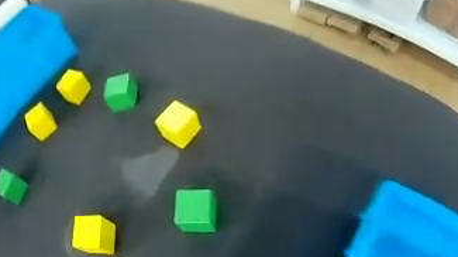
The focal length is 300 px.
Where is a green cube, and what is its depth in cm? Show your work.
Position in the image: (195, 209)
Edge pixels: (174, 211), (216, 211)
Apparent size = 216 - 174 = 42 px
True size: about 3.5 cm
Distance from the camera = focal length * true size / apparent size = 300 * 3.5 / 42 = 25.0 cm
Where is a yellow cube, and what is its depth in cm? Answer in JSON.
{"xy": [92, 233], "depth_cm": 22.9}
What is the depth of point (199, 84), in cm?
33.3
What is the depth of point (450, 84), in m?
1.181
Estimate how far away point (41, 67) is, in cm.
34.1
